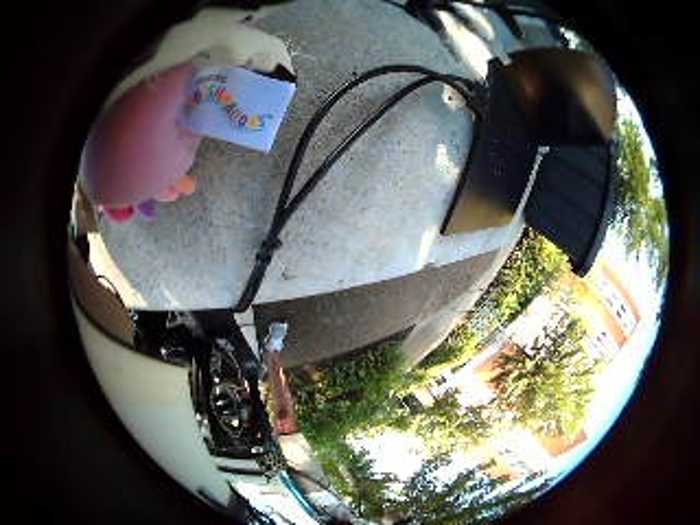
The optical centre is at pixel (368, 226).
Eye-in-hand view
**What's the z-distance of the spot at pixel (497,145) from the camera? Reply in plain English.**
The camera depth at the spot at pixel (497,145) is 164 mm.

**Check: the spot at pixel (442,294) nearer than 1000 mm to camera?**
No.

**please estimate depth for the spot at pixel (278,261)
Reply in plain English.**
The photo places the spot at pixel (278,261) at a depth of 135 mm.

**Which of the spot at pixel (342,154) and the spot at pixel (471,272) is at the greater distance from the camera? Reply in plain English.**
Of the spot at pixel (342,154) and the spot at pixel (471,272), the more remote from the camera is the spot at pixel (471,272).

